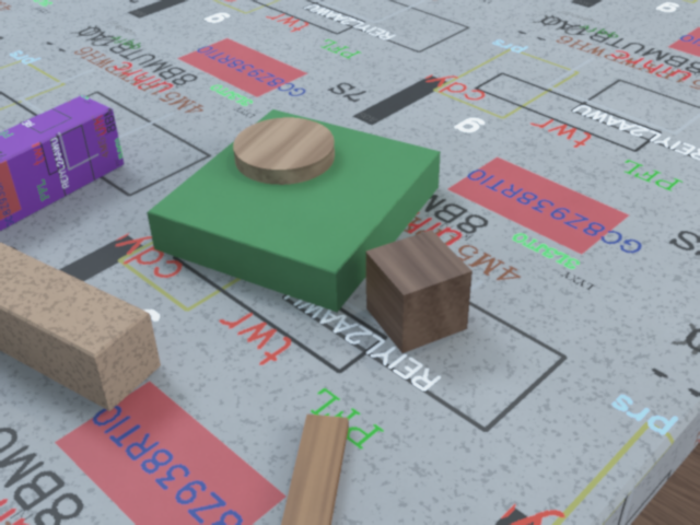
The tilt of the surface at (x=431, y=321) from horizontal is 90 deg.
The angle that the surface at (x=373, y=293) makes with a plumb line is 0 deg.
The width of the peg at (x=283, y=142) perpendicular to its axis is 4.3cm.
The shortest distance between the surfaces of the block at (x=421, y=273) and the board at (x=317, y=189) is 0.9cm.
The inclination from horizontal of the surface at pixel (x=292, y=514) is 0 deg.
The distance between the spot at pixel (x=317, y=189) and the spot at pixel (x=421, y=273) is 7.7cm.
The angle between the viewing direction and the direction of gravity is 52 deg.
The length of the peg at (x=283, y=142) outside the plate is 0.7cm.
